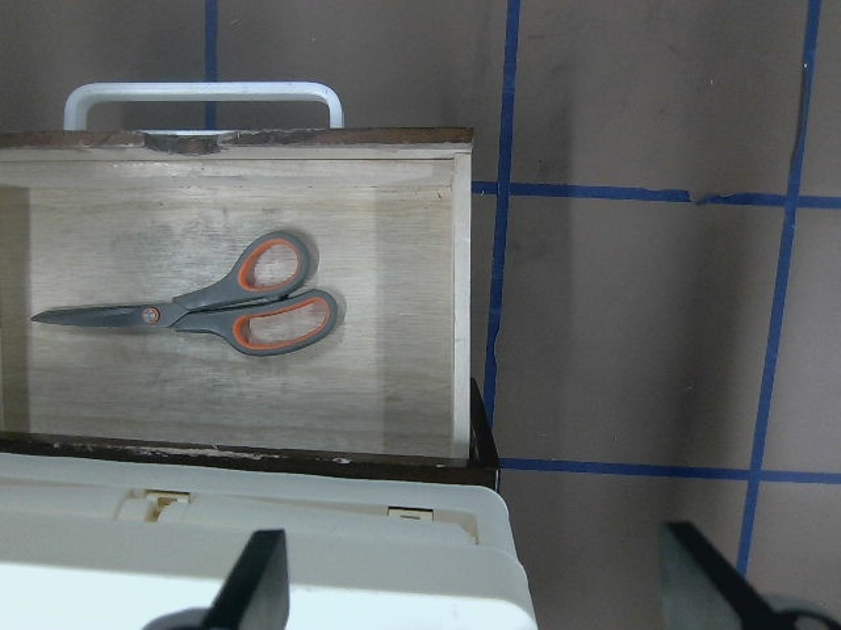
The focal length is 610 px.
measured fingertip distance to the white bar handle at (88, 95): 44.4 centimeters
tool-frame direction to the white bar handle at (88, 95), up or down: up
